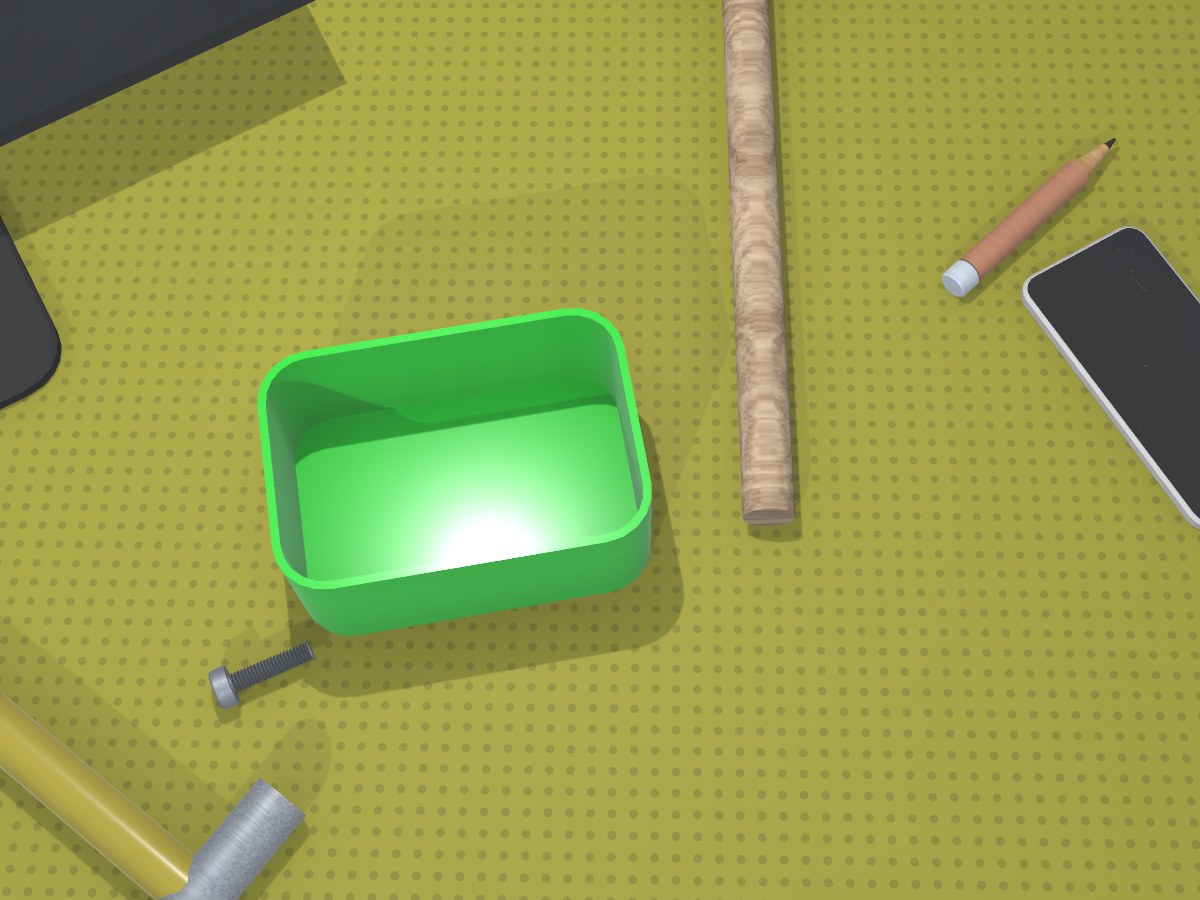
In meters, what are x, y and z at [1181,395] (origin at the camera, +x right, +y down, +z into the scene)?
(0.284, -0.027, 0.806)

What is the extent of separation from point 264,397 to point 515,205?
0.191 meters

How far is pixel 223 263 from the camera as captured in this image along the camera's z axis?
0.855 m

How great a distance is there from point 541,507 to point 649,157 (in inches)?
8.09

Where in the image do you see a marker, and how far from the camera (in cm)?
(1022, 222), 83.7 cm

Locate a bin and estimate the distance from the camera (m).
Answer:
(456, 471), 0.805 m

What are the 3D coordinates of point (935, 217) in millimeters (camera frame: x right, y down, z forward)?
(174, -120, 856)

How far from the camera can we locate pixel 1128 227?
2.765ft

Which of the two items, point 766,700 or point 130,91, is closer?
point 766,700

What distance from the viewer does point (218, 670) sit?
755mm

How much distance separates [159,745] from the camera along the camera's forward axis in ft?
2.491

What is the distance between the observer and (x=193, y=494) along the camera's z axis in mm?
806

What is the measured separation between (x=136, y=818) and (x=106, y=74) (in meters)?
0.346

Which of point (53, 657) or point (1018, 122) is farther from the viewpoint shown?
point (1018, 122)

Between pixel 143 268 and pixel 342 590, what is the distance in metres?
0.243

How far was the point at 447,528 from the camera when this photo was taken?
0.793m

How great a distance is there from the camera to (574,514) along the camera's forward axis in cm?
79.5

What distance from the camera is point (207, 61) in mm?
903

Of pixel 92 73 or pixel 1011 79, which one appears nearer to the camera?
pixel 92 73
